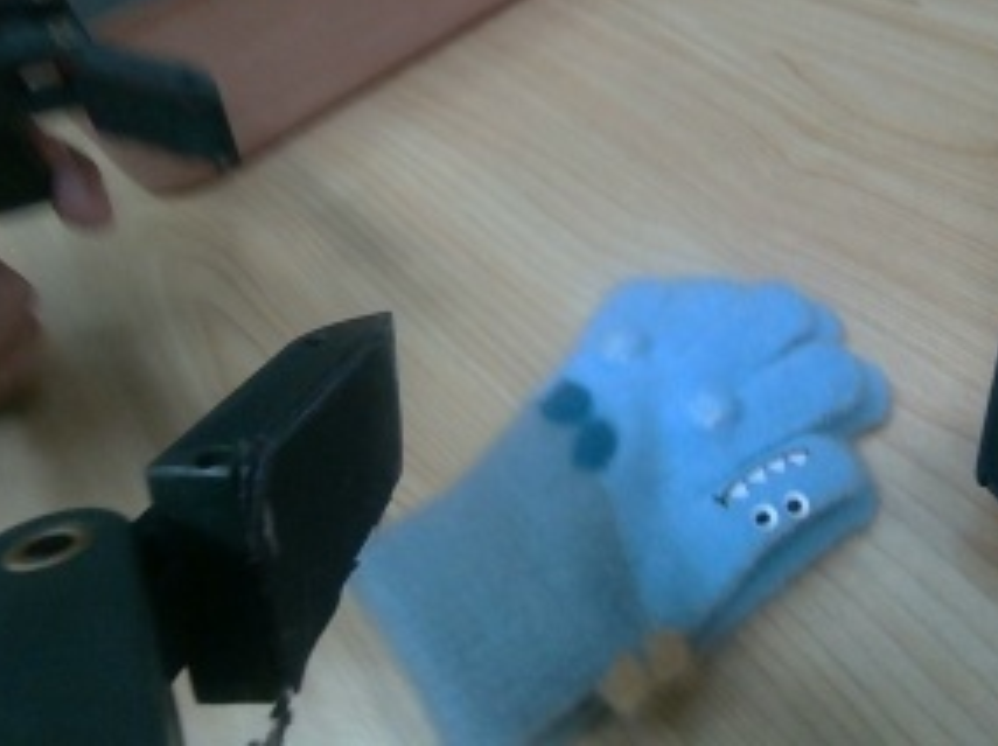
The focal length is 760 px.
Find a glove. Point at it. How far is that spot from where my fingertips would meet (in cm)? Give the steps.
Where the fingertips would meet: at (675, 369), depth ≈ 11.2 cm
Glove: at (663, 488), depth ≈ 17.3 cm
Forward = object depth - fingertip depth = 17.3 - 11.2 = 6.1 cm
Right of the fingertips ≈ 0.2 cm
Down from the fingertips ≈ 3.1 cm
Distance = sqrt(forward^2 + right^2 + down^2) = sqrt(6.1^2 + 0.2^2 + 3.1^2) = 6.8 cm
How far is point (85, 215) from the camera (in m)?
0.201
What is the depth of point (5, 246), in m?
0.311
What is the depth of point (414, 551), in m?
0.161
